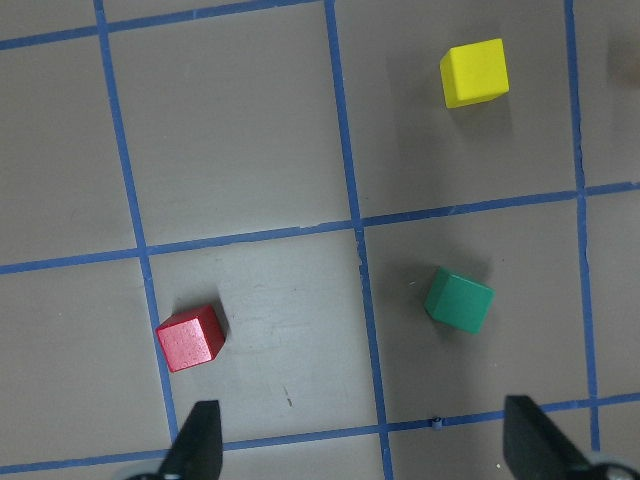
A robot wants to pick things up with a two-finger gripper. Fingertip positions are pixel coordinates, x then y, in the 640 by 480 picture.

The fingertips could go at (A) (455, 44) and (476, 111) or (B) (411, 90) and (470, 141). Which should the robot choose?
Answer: A

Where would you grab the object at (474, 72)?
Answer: [[437, 53], [500, 101]]

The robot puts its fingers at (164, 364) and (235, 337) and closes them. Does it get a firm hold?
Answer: Yes

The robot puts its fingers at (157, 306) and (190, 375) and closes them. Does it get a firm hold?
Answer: Yes

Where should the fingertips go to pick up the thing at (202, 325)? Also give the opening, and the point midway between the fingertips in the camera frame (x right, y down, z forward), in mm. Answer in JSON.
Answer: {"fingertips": [[153, 327], [231, 332]], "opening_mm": 86, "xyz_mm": [-145, 100, 508]}

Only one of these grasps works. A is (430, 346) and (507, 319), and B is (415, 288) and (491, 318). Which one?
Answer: B

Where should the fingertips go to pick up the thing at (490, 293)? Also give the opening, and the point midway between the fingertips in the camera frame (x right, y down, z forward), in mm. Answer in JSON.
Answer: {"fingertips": [[417, 285], [495, 308]], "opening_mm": 87, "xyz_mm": [140, 62, 493]}

